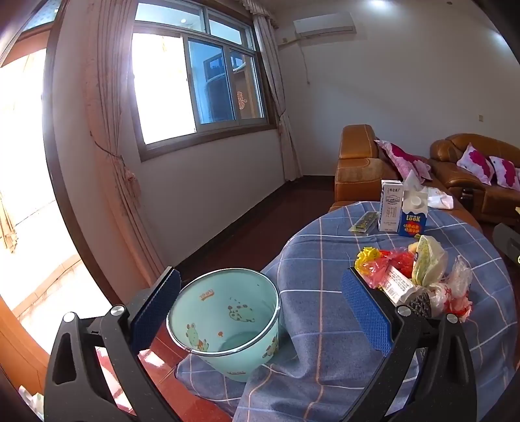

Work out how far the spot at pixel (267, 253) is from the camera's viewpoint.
Around 155.0 cm.

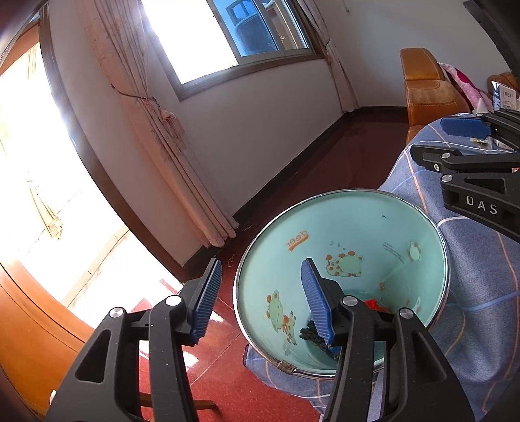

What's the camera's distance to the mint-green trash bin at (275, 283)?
Around 27.1 cm.

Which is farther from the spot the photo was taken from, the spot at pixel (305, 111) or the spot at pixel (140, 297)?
The spot at pixel (305, 111).

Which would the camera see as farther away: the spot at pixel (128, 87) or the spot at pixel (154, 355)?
The spot at pixel (128, 87).

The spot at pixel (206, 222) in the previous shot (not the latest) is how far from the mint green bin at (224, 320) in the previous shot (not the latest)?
Around 117.0 cm.

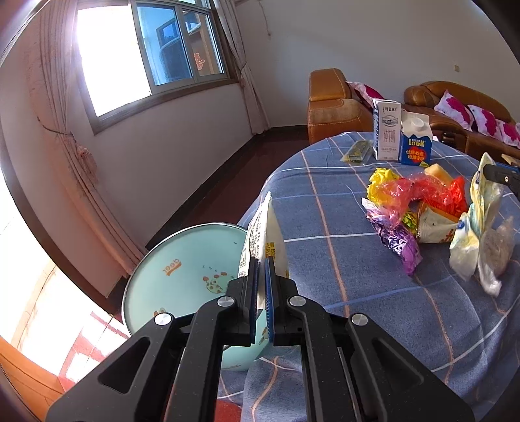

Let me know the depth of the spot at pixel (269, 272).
Around 10.5 cm.

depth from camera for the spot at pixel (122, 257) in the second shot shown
Around 175.4 cm.

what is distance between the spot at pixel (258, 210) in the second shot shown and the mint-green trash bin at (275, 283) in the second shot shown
Around 113.1 cm.

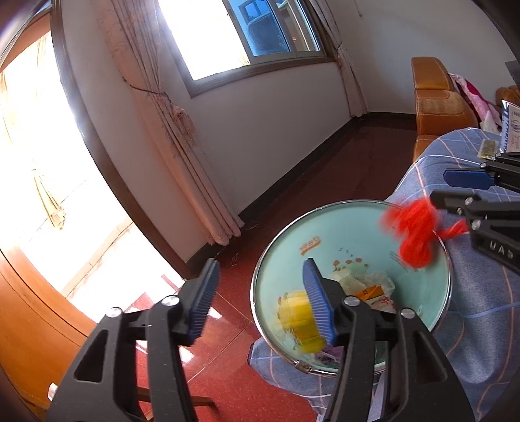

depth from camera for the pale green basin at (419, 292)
Around 18.6 cm.

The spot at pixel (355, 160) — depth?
Around 156.4 cm.

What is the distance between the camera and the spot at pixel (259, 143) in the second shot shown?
Around 131.3 cm.

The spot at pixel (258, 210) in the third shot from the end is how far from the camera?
Around 139.5 cm.

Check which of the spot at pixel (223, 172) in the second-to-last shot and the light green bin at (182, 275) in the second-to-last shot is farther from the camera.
The spot at pixel (223, 172) in the second-to-last shot.

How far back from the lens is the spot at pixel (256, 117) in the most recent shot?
Around 120.3 cm.

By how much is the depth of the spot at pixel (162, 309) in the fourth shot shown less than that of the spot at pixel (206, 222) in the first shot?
150.4 cm.

